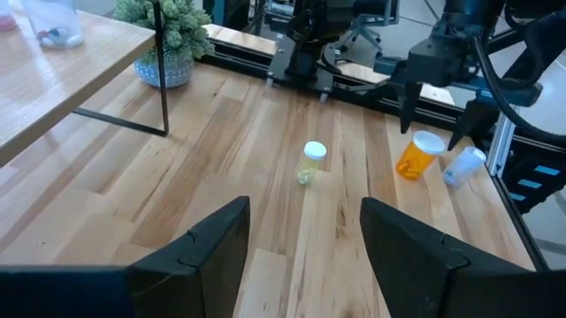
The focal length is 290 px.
> Quick one: fingertip distance to the yellowish bottle at pixel (315, 149)?
241 mm in a straight line.
> Along the direction of approach, how far does the white cap at pixel (429, 142) lie ahead of the tips?
It's 292 mm.
> How far do I need to slide sideways to line up with the white cap at pixel (429, 142)?
Should be 193 mm right.
